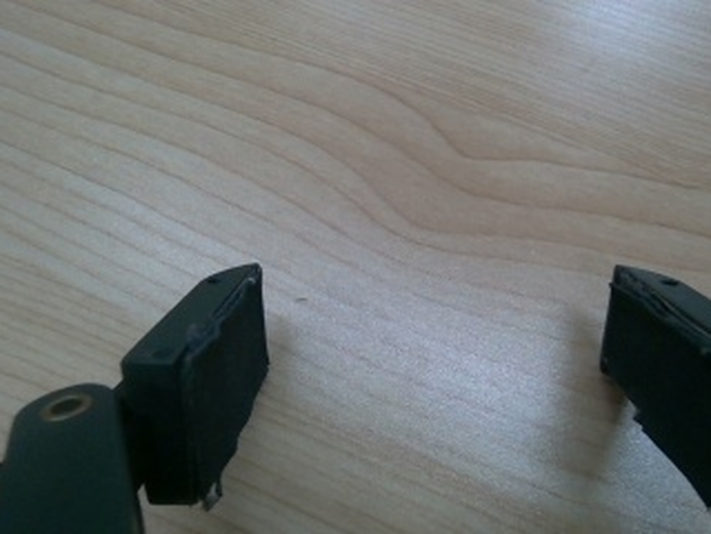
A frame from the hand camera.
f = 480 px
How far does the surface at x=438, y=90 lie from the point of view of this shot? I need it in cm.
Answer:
It's roughly 13.7 cm from the lens.
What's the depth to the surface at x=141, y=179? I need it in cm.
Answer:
Roughly 13.0 cm from the viewpoint.
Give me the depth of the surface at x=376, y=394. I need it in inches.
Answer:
The depth is 4.1 in.
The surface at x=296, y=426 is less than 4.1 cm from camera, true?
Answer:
no
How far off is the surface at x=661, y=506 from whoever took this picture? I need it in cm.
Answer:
I'd say 9.2 cm.
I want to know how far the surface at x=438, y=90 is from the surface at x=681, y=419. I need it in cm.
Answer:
I'd say 10.4 cm.
